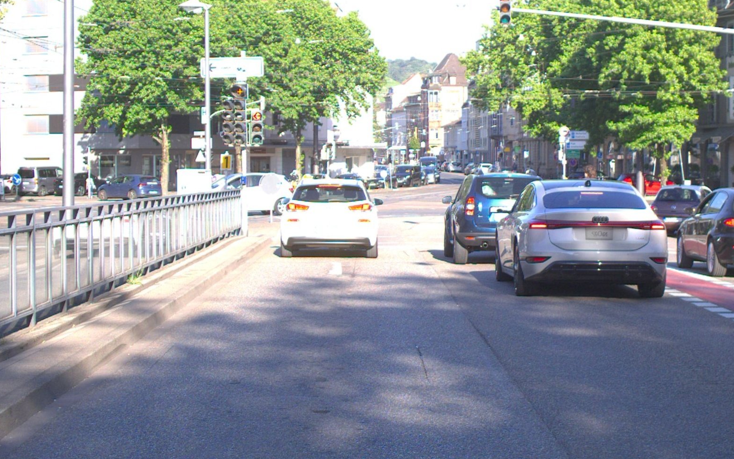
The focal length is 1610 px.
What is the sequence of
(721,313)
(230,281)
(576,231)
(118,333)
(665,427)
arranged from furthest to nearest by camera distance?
(230,281), (576,231), (721,313), (118,333), (665,427)

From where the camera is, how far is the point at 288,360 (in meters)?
13.3

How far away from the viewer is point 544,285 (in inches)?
801

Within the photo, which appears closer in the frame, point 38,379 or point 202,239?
point 38,379

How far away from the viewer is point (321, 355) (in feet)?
44.6

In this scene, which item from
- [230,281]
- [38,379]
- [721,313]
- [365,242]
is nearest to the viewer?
[38,379]

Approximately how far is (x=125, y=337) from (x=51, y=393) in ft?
10.7

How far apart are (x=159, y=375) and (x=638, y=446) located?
430cm

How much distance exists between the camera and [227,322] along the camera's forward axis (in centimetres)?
1659

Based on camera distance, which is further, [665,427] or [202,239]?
[202,239]

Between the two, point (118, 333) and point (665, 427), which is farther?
point (118, 333)

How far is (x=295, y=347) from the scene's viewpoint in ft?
46.7

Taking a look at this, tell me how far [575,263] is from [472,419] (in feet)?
31.3

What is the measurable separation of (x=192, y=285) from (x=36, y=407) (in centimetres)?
994

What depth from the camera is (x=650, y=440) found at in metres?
9.60

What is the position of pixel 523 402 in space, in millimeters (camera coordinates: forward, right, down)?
(11068, 1074, 1175)

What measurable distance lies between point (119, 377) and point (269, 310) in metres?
5.81

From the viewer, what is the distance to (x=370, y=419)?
10189 millimetres

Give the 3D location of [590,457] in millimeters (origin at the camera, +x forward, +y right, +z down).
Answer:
(9000, 1247, 1261)

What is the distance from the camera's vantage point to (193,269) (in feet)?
74.2

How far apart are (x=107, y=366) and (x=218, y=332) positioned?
314cm

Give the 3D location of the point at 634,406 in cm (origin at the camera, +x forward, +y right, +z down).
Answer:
(1106, 184, 120)

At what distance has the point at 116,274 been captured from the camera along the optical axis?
17.2 m
